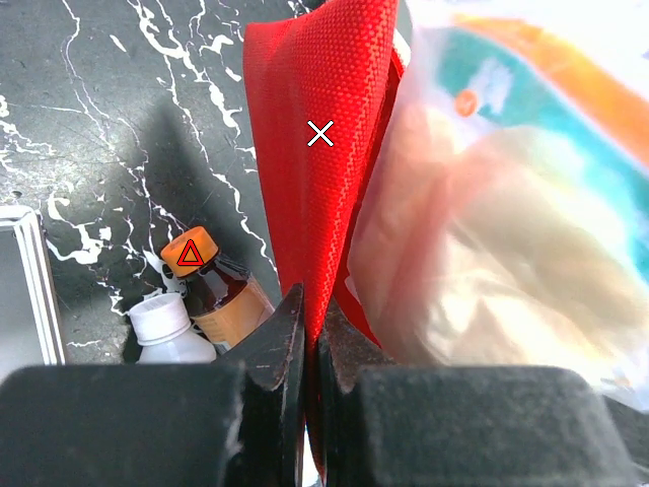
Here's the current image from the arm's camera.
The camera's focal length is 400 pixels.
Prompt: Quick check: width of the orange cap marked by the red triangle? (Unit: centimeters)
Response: Approximately 2.7 cm

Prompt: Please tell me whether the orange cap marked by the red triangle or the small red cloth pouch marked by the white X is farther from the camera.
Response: The orange cap

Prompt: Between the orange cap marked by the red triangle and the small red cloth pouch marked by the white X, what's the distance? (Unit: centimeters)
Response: Approximately 14.9 cm

